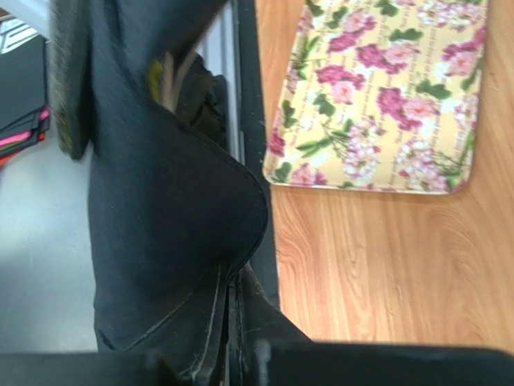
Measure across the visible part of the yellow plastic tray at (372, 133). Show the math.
Actual size: about 22.0 cm
Edge pixels: (287, 73), (479, 87)
Apparent size = sqrt((479 - 287)^2 + (87 - 73)^2) = 193 px
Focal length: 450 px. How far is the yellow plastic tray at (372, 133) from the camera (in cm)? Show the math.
Depth = focal length * actual size / apparent size = 450 * 22.0 / 193 = 51.3 cm
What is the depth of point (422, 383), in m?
0.032
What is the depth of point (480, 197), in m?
0.422
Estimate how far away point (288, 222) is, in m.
0.498
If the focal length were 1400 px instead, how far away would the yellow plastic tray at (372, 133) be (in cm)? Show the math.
Depth = focal length * actual size / apparent size = 1400 * 22.0 / 193 = 159.6 cm
